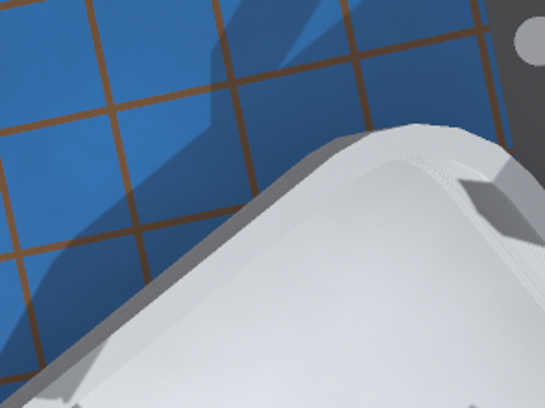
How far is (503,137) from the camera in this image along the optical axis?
205mm

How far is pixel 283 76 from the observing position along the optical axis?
19.8 cm

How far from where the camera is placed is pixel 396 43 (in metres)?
0.200

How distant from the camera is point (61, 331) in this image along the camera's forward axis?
19.9 centimetres

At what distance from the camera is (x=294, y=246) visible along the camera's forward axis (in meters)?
0.199

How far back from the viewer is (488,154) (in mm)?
157

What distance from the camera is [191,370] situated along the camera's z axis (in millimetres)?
200

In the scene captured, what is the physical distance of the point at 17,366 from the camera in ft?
0.650
